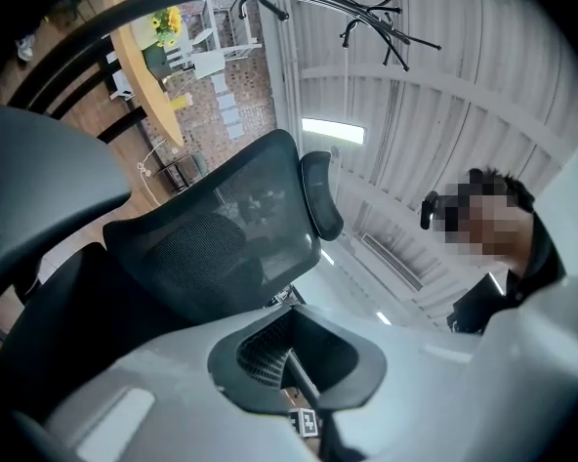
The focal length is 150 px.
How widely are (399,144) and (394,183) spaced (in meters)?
0.566

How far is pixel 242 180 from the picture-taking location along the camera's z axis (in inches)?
12.87

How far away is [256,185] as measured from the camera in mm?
358

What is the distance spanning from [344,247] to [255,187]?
322.5cm

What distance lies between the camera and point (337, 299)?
3.812 m

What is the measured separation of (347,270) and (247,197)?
3952mm

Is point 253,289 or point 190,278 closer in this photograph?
point 190,278

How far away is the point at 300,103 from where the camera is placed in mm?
2129

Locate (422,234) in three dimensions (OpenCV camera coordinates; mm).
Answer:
(1828, 58, 1625)

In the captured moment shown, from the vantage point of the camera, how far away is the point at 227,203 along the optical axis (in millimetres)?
318

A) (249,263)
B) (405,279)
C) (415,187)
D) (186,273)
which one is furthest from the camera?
(405,279)

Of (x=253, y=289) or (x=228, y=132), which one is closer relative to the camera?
(x=253, y=289)

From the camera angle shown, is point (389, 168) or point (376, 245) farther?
point (376, 245)

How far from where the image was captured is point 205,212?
28.8cm

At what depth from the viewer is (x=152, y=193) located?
4.583 ft

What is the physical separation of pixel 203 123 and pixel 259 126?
3.255 feet

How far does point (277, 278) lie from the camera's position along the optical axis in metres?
0.503

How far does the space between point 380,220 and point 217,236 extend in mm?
2729

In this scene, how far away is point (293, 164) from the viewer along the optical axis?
1.391 feet

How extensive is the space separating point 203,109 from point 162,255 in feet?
8.621

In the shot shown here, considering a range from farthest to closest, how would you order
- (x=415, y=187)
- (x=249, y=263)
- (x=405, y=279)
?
(x=405, y=279), (x=415, y=187), (x=249, y=263)

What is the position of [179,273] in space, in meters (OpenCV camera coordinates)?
(-0.255, 0.098, 0.290)

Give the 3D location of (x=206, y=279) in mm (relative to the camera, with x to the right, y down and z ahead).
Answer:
(-212, 126, 341)
